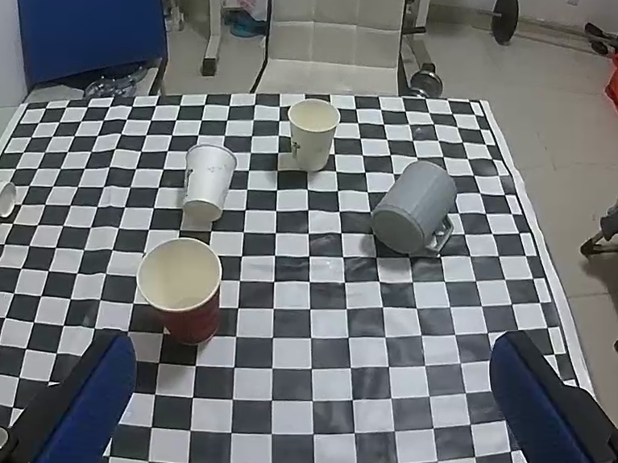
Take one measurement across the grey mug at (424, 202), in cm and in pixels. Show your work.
Physical span ≈ 13.1 cm
Endpoints: (392, 251), (446, 170)
Span in pixels = √((446 − 392)² + (251 − 170)²) = 97 px
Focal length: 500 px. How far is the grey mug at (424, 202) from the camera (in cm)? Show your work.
Distance = focal length × physical span / span in pixels = 500 × 13.1 / 97 = 67.5 cm
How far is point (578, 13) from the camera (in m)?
2.605
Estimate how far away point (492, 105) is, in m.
2.146
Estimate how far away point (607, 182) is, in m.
1.853
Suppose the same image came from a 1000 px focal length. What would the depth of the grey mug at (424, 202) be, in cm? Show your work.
Distance = focal length × physical span / span in pixels = 1000 × 13.1 / 97 = 135.1 cm
